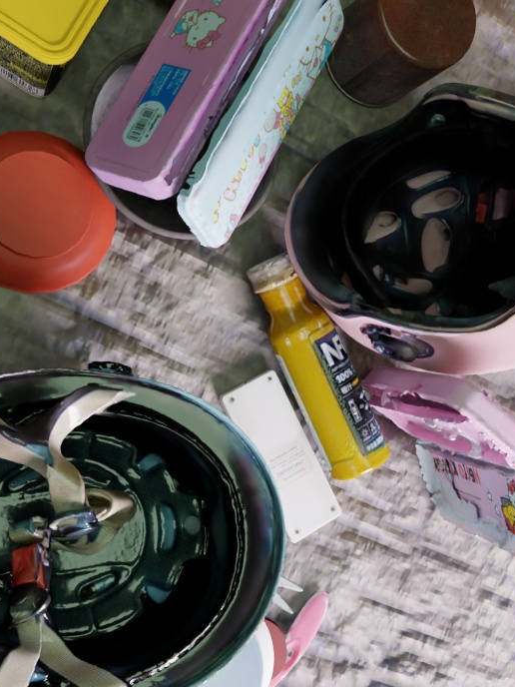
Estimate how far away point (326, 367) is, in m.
0.714
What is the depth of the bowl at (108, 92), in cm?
69.2
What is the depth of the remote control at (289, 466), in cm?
74.9
